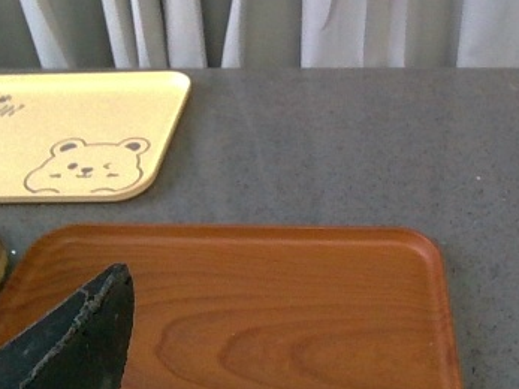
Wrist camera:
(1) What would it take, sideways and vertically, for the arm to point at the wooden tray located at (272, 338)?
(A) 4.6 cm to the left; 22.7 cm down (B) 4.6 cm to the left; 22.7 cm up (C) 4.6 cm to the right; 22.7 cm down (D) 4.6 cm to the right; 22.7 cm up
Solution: A
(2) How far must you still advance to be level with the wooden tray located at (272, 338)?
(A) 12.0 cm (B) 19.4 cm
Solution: B
